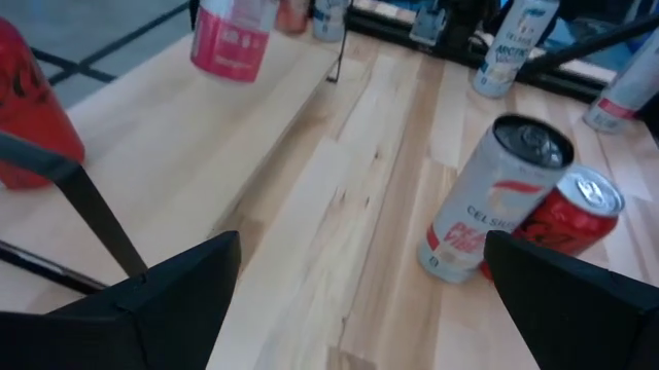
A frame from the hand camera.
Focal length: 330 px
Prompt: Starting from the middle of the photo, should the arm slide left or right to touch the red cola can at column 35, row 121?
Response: left

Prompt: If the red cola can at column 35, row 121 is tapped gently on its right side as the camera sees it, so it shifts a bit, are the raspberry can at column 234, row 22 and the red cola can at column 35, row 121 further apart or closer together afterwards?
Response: further apart

